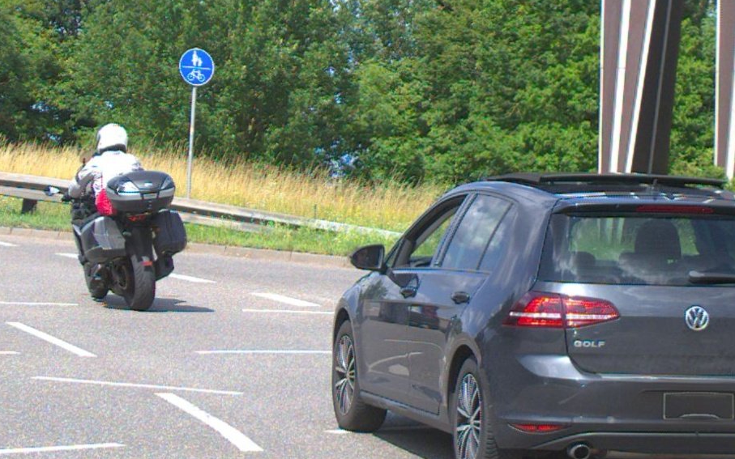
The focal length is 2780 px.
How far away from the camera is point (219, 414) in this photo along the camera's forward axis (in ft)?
53.5

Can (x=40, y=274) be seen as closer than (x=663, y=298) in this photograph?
No

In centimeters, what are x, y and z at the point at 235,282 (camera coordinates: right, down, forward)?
(-140, 55, 2939)

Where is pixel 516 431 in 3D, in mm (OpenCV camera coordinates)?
(663, 895, 12451)

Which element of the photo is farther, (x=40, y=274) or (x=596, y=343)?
(x=40, y=274)

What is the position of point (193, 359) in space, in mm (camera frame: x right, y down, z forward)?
(-1263, 933, 20085)

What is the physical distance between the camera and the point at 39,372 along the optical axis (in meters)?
18.6

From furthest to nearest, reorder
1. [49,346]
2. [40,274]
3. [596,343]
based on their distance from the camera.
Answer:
[40,274]
[49,346]
[596,343]

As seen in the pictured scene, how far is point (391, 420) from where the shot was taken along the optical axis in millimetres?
14911

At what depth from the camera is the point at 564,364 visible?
39.8 ft

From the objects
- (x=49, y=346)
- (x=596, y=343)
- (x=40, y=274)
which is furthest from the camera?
(x=40, y=274)

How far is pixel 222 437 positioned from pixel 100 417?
1041 mm

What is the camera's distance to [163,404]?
660 inches

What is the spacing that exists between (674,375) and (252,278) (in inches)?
724

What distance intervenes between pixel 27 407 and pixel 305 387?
2.62 meters

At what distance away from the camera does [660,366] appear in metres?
11.9

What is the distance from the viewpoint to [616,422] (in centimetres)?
1179

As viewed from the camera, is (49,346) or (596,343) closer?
(596,343)

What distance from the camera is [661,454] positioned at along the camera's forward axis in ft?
39.1

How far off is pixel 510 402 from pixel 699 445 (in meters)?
1.05

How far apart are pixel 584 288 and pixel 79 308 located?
43.0ft

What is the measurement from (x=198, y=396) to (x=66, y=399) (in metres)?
0.92

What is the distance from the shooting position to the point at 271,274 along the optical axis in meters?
31.1
